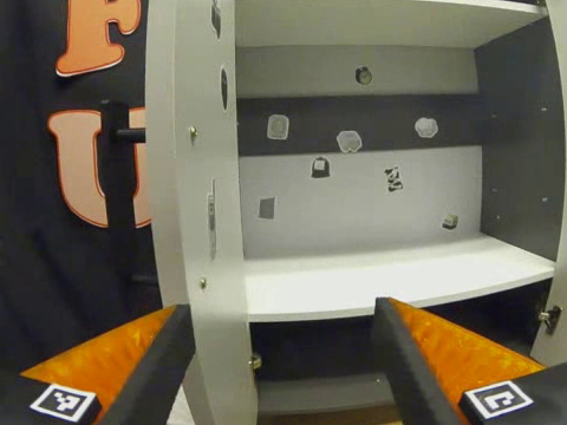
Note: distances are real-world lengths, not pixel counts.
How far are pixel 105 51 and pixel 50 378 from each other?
0.887 m

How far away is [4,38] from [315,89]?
2.740ft

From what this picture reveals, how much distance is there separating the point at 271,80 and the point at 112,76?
40.1 centimetres

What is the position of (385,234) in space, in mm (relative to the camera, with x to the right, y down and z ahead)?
(208, 57, 761)

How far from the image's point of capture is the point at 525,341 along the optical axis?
568 mm

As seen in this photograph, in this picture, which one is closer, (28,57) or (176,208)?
(176,208)

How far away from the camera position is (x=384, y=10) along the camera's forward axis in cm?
43.8

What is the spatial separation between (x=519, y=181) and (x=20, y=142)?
1.112m

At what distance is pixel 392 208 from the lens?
74.7 cm

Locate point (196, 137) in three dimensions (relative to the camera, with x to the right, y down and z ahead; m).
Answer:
(-0.052, -0.050, 0.217)

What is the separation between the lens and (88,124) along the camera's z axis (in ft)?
2.558

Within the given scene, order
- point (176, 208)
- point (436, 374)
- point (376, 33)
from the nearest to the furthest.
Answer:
point (436, 374) → point (176, 208) → point (376, 33)

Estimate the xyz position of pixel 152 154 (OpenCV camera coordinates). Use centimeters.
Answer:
(-6.2, -3.0, 17.1)

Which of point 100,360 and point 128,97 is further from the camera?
point 128,97

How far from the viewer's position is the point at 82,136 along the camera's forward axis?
2.576ft

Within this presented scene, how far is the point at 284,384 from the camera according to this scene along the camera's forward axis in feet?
1.864

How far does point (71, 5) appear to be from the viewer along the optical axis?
0.703 m

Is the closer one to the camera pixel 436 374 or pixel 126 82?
pixel 436 374

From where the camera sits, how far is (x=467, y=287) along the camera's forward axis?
493 millimetres

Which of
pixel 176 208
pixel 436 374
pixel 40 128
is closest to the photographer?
pixel 436 374

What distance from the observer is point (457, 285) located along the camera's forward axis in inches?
20.10

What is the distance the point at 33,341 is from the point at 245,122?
2.930 ft

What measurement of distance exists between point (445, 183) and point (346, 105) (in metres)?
0.282
